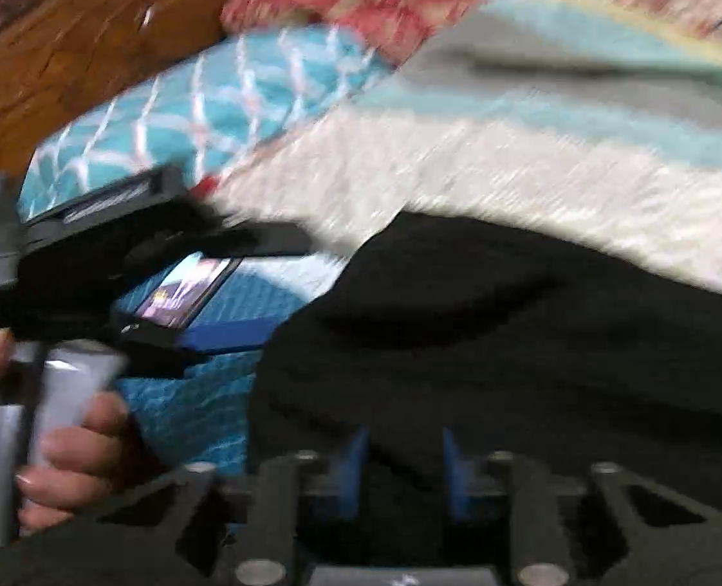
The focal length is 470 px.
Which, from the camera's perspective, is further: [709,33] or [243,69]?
[243,69]

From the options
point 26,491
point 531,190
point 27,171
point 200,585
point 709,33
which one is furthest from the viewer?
point 27,171

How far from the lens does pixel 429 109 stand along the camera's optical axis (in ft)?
1.936

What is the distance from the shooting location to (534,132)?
0.466 meters

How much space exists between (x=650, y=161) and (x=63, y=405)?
46.9 centimetres

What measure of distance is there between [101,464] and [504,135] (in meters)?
0.468

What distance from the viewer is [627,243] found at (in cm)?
29.7

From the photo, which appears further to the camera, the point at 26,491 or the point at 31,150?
the point at 31,150

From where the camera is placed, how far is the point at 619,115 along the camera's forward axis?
0.458m

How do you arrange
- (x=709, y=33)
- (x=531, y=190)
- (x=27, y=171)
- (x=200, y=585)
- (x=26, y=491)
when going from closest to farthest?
1. (x=200, y=585)
2. (x=26, y=491)
3. (x=531, y=190)
4. (x=709, y=33)
5. (x=27, y=171)

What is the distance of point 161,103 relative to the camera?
64.7cm

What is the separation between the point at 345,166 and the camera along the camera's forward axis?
517 mm

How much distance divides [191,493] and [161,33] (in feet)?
3.215

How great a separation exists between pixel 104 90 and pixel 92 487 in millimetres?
843

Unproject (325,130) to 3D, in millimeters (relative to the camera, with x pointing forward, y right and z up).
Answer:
(624, -49, 218)

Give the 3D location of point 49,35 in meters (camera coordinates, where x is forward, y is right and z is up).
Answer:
(0.644, -0.574, 0.472)

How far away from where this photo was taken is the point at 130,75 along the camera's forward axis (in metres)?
0.783

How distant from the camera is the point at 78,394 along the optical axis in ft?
0.563

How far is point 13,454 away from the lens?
0.482 ft

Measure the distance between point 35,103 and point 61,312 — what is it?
753 mm

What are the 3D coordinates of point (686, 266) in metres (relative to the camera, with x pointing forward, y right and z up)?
(0.267, 0.215, 0.021)

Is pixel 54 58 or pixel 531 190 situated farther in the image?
pixel 54 58

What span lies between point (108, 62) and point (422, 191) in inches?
28.23
